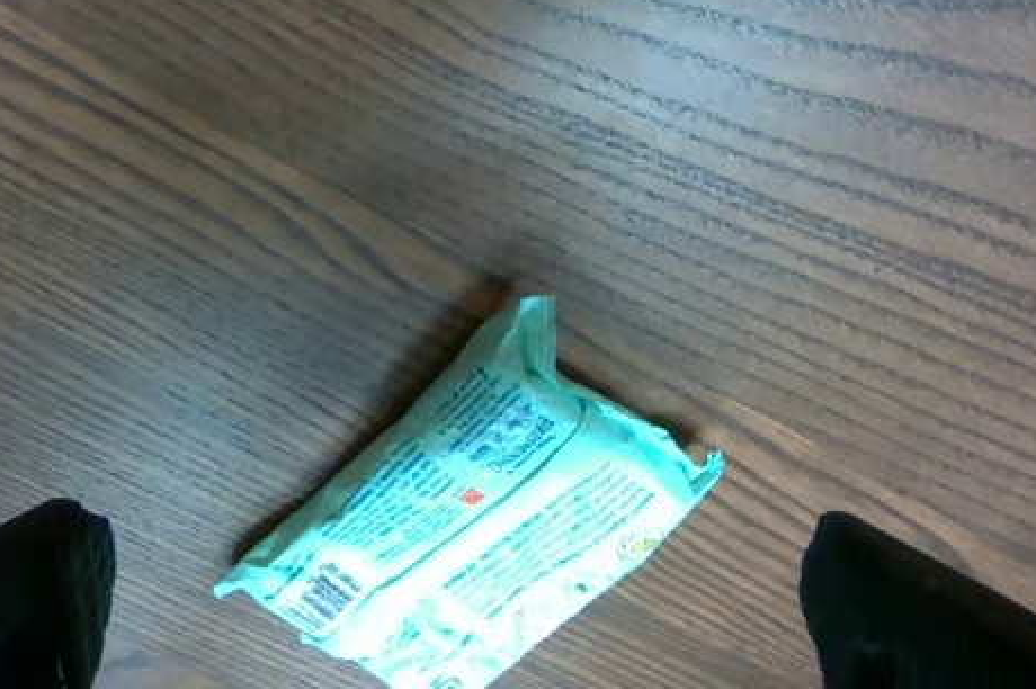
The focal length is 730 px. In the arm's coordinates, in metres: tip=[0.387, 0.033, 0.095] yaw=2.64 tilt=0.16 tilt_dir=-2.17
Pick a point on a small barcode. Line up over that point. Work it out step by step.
Small barcode: at (318, 597)
Going straight down, the gripper lands at: (441, 300)
Gap right in the picture ≈ -0.033 m
Gap up in the picture ≈ -0.080 m
Picture right, in the arm's axes = (cos(yaw), sin(yaw)) = (cos(2.64), sin(2.64)) = (-0.877, 0.481)
Picture up, in the arm's axes = (-sin(yaw), cos(yaw)) = (-0.481, -0.877)
Move = gap right · picture right + gap up · picture up = -0.033 · (-0.877, 0.481) + (-0.080) · (-0.481, -0.877) = (0.067, 0.054) m
New position = tip + move = (0.387, 0.033) + (0.067, 0.054) = (0.454, 0.087) m
Distance to move = √(0.067² + 0.054²) = 0.086 m
Lined up before moving (within 0.02 m)? 0.086 ≥ 0.02, so no
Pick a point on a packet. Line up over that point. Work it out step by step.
Packet: at (471, 498)
Going straight down, the gripper lands at: (441, 300)
Gap right in the picture ≈ 0.008 m
Gap up in the picture ≈ -0.044 m
Picture right, in the arm's axes = (cos(yaw), sin(yaw)) = (cos(2.64), sin(2.64)) = (-0.877, 0.481)
Picture up, in the arm's axes = (-sin(yaw), cos(yaw)) = (-0.481, -0.877)
Move = gap right · picture right + gap up · picture up = 0.008 · (-0.877, 0.481) + (-0.044) · (-0.481, -0.877) = (0.014, 0.042) m
New position = tip + move = (0.387, 0.033) + (0.014, 0.042) = (0.401, 0.075) m
Distance to move = √(0.014² + 0.042²) = 0.044 m
Lined up before moving (within 0.02 m)? 0.044 ≥ 0.02, so no
